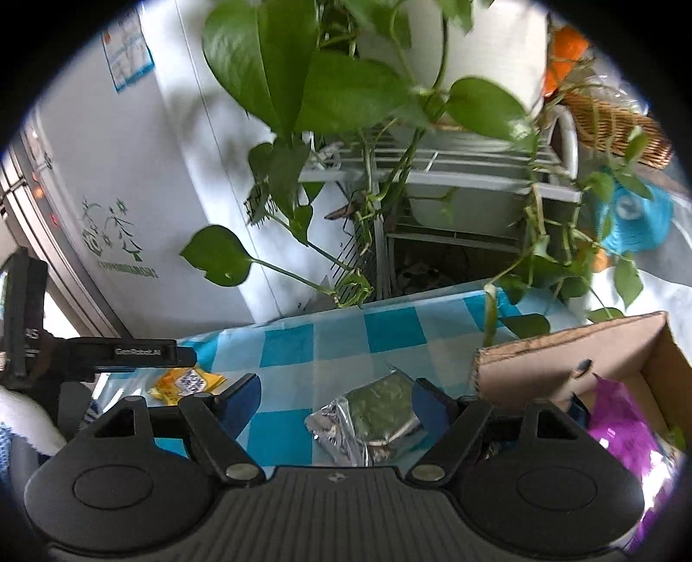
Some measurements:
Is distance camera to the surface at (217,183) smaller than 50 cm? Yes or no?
Yes.
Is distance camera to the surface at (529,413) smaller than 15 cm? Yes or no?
Yes.
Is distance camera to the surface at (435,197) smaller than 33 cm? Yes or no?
No.
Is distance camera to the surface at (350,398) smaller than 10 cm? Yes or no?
No.
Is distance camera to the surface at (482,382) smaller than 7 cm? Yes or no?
No.
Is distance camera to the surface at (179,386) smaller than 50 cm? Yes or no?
Yes.
